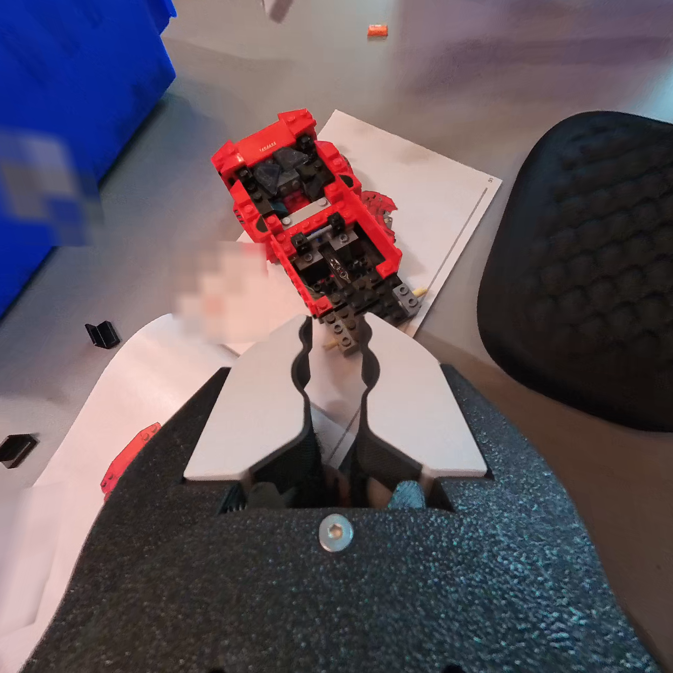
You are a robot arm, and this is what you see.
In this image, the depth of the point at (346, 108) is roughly 20.9 cm.
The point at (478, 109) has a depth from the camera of 20.1 cm.
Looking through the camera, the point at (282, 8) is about 10.6 cm away.
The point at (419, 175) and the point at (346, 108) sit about 8.1 cm from each other.
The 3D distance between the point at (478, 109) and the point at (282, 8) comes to 16.0 cm.
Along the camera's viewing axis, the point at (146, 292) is 17.8 cm out.
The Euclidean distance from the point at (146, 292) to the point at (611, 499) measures 27.4 cm.
